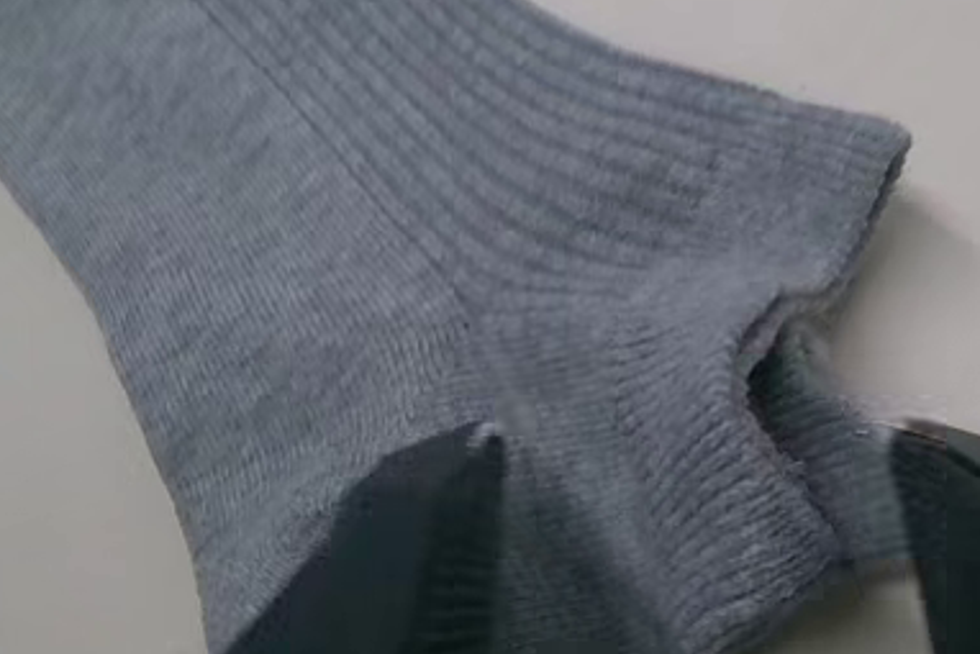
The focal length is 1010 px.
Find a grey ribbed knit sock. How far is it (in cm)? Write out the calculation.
Position in the image: (365, 211)
Edge pixels: (203, 603), (527, 3)
Size in the image = √((527 − 203)² + (603 − 3)²) = 682 px
Real size ≈ 9.1 cm
Distance = focal length × real size ÷ size in the image = 1010 × 9.1 ÷ 682 = 13.5 cm
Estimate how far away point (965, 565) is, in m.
0.080
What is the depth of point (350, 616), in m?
0.065
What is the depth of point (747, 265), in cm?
11.3
